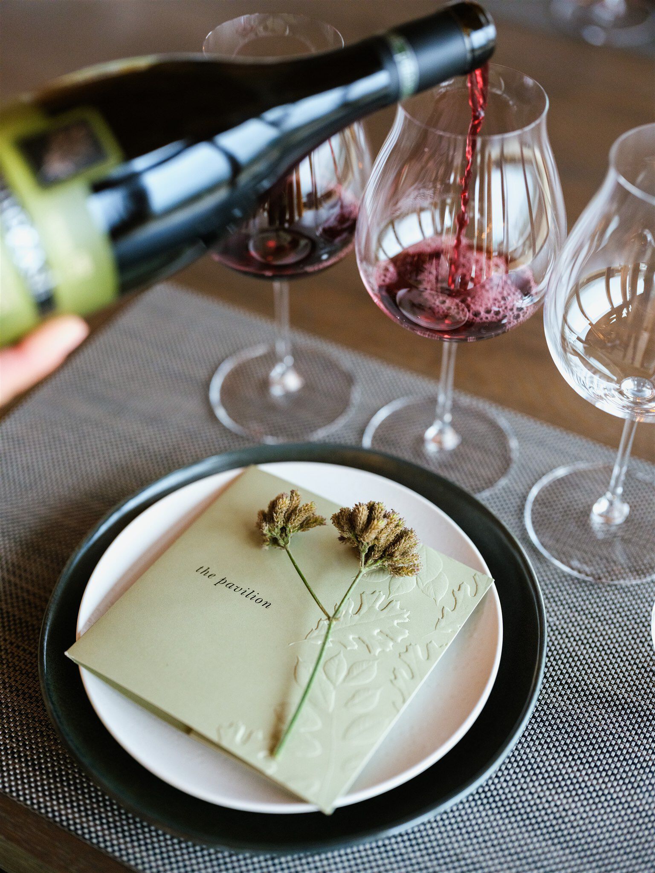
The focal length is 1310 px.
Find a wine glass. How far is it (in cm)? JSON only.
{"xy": [460, 253], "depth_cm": 75.3}
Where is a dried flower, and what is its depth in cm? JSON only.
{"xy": [356, 533], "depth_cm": 70.1}
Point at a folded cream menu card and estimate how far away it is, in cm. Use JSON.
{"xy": [273, 634], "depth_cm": 66.8}
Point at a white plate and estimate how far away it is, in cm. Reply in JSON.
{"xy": [412, 727], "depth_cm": 64.4}
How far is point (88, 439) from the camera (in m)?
0.852
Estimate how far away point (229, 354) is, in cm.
93.9
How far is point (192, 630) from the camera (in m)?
0.669
